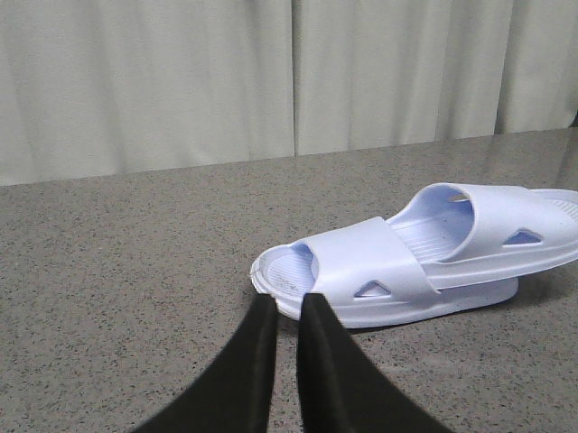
Quick one: depth of the spot at pixel (152,397) (mm)? Reply in plain English. Answer: 292 millimetres or so.
Which lies at a shorter distance from the camera: the spot at pixel (233,39) or the spot at pixel (89,332)? Reply in plain English. Answer: Looks like the spot at pixel (89,332).
which one closer to camera, the spot at pixel (290,218) or the spot at pixel (407,52)? Reply in plain English. Answer: Looks like the spot at pixel (290,218).
Work out whether the spot at pixel (3,225) or the spot at pixel (438,216) is the more distant one. Reply in plain English. Answer: The spot at pixel (3,225) is farther.
Judging from the image, how far is the spot at pixel (407,52) from the spot at pixel (3,225) (mm)? Reply in plain English. Answer: Just about 588 millimetres.
